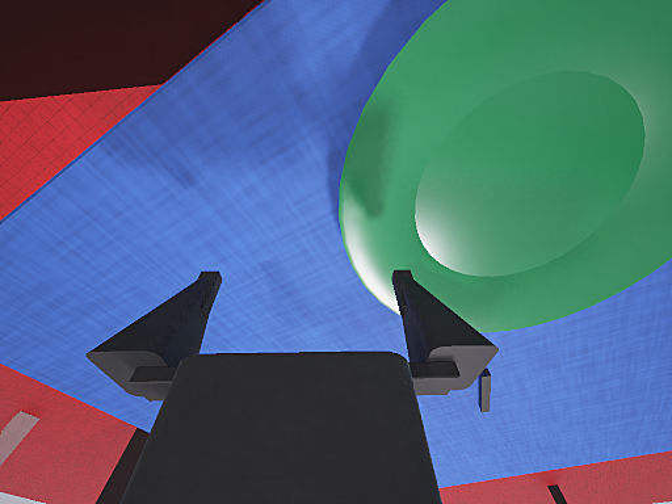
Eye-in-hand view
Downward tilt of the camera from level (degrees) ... 55
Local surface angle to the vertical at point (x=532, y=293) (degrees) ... 74
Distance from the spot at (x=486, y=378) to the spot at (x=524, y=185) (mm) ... 196
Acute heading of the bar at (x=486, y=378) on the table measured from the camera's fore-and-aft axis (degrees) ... 17
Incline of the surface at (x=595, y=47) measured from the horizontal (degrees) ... 20
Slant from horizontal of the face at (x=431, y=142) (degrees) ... 20
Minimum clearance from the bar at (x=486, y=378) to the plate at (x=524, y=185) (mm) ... 78
